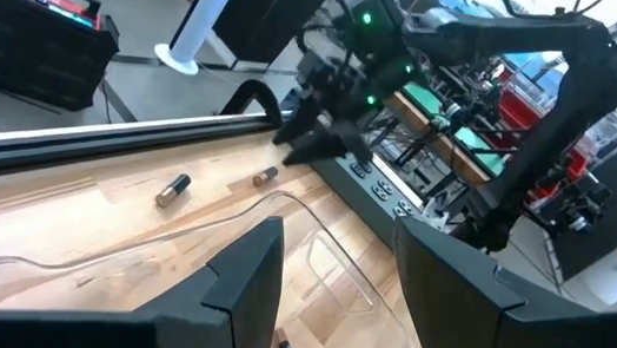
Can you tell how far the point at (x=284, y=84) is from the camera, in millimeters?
Approx. 3428 mm
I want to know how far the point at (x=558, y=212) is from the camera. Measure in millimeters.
Approx. 1580 mm
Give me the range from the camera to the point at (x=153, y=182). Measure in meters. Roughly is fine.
Approx. 0.39 m
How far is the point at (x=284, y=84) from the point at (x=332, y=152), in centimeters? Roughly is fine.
Approx. 305 cm
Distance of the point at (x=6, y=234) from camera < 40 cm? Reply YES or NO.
YES
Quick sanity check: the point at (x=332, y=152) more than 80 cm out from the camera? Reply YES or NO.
NO
